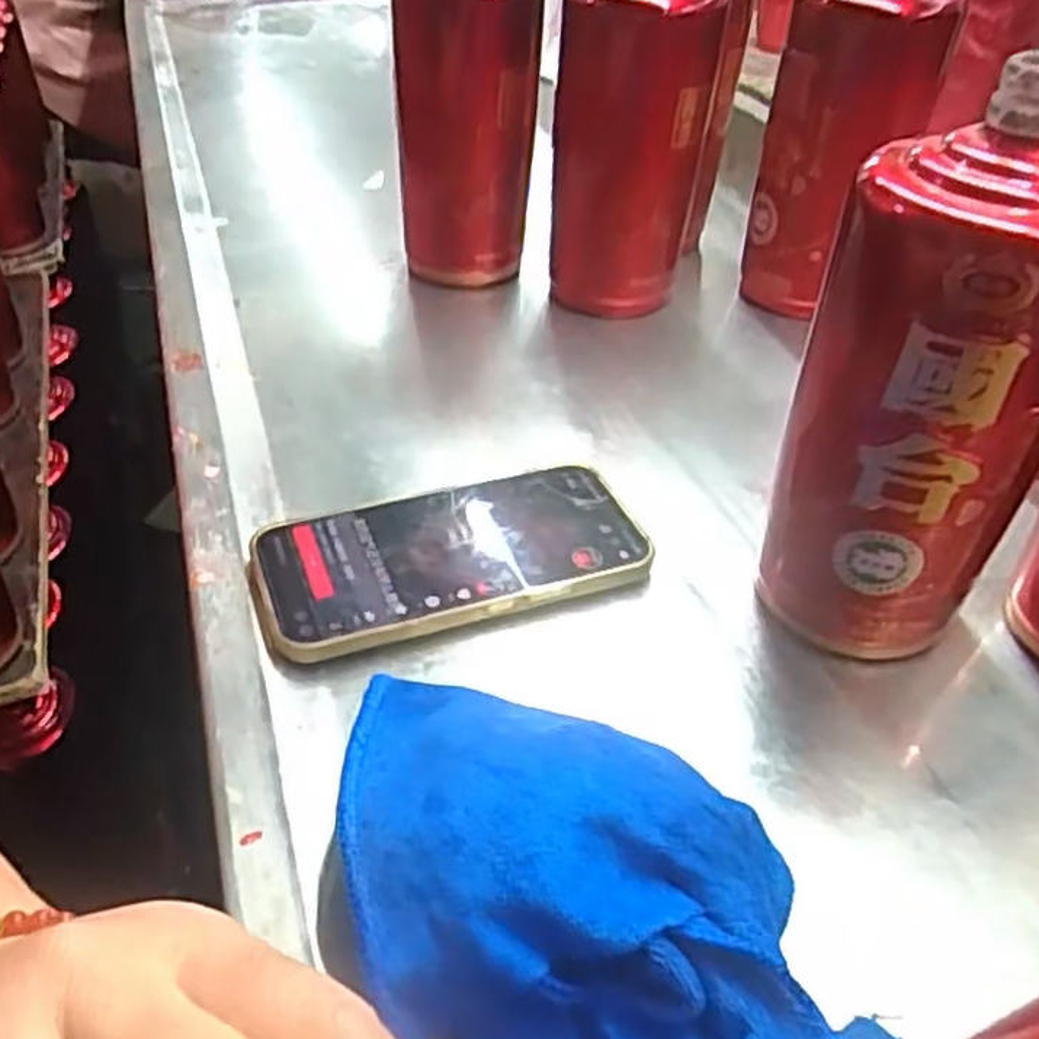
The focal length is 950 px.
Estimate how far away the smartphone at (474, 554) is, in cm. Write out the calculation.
Opposite edges: (255, 608), (637, 524)
Actual size parallel to the image plane ≈ 16.4 cm
Apparent size = √((637 − 255)² + (608 − 524)²) = 391 px
Distance from the camera = focal length × actual size ÷ apparent size = 950 × 16.4 ÷ 391 = 39.8 cm
